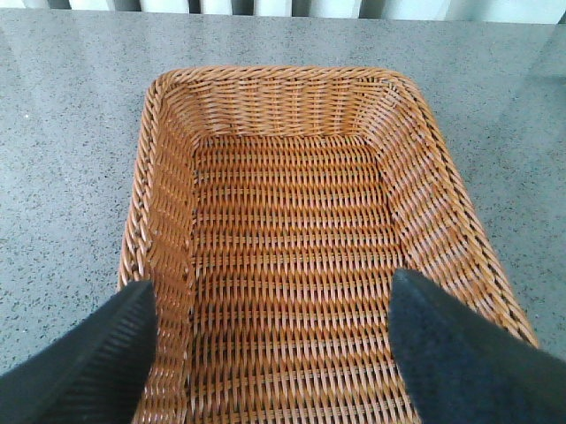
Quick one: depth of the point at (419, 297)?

94mm

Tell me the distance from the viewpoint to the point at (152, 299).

105mm

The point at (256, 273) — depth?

331mm

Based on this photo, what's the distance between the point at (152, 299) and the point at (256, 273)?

229mm

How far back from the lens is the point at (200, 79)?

390mm

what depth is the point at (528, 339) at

260mm

